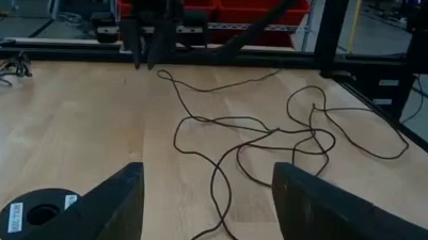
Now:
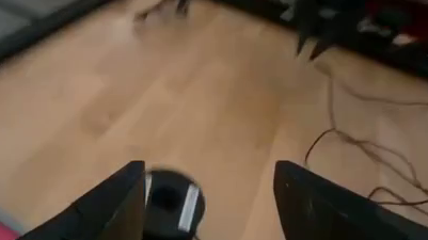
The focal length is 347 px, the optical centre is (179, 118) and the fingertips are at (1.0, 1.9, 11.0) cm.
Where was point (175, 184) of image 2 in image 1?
[50, 196]
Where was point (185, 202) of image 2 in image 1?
[64, 206]
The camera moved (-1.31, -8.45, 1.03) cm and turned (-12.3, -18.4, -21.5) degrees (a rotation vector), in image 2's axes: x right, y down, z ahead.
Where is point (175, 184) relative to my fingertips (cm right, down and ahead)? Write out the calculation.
Match in image 1: (50, 196)
Lens distortion: small
Without the rotation = (50, 196) rotated by (12.3, 18.4, 21.5) degrees = (161, 90)
Parallax in y = 90 − 184 = -94 px
Pixels from centre = 90 − 118 = -28 px
Depth = (focal length × move down − pixels from centre × move ahead) / parallax = (347 × (-8.45) − (-28) × 1.03) / (-94) = (-2932.15 − (-28.84)) / (-94) = -2903.31 / (-94) = 30.9 cm
Right of the camera = (x − centre x) × depth / focal length = (175 − 179) × 30.9 / 347 = -0.4 cm
Down from the camera = (y − centre y) × depth / focal length = (184 − 118) × 30.9 / 347 = 5.9 cm
Offset = (right, down, depth) − fingertips = (-0.4, 5.9, 30.9) − (1.0, 1.9, 11.0) = (-1.4, 4.0, 19.9) cm
Between the fingers? no
